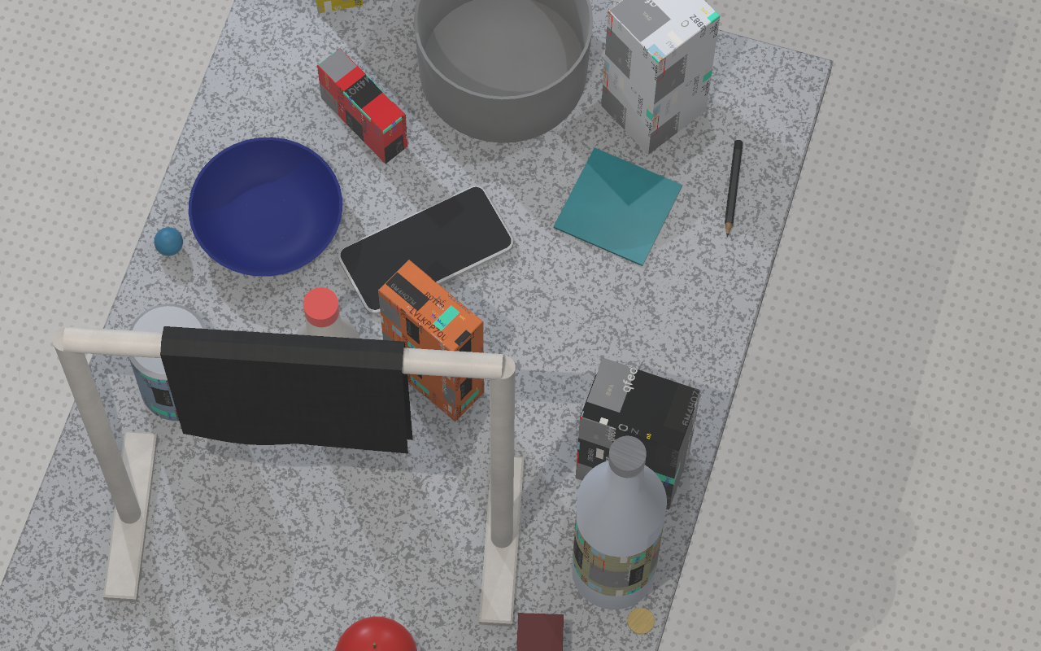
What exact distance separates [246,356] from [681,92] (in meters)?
0.649

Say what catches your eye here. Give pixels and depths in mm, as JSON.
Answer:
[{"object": "bowl", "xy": [265, 207], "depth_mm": 2655}, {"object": "tile", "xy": [618, 207], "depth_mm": 2658}]

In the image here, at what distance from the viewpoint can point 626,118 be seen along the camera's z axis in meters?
2.668

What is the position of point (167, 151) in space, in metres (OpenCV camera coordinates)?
(-0.471, -0.232, 3.713)

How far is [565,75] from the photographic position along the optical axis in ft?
8.562

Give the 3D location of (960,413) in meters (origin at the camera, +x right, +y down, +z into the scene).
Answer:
(0.567, 0.114, 3.573)

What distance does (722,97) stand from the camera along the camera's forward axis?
270.9cm

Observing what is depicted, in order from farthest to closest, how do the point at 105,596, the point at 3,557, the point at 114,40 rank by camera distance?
1. the point at 114,40
2. the point at 3,557
3. the point at 105,596

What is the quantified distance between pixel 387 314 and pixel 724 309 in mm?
343

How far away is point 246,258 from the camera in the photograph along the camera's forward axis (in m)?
2.629

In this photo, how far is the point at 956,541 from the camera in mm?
3505

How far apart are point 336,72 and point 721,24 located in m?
1.252

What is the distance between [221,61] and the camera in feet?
8.926

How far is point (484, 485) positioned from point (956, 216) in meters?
1.321

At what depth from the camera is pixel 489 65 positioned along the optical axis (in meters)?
2.716

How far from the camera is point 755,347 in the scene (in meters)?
3.607

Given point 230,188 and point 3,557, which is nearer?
point 230,188

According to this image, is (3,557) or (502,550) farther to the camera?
(3,557)
